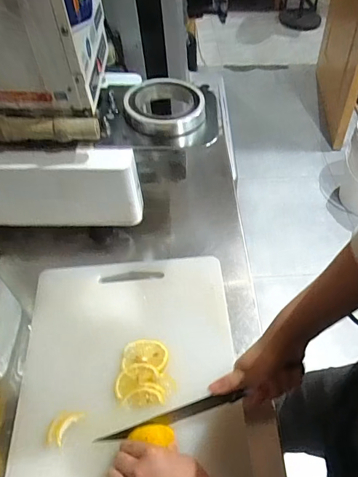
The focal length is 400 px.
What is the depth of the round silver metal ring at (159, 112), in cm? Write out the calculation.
Opposite edges: (122, 112), (206, 112)
True span ≈ 13.1 cm
Span in the image = 206 − 122 = 84 px
Depth = focal length × true span / span in the image = 400 × 13.1 / 84 = 62.4 cm
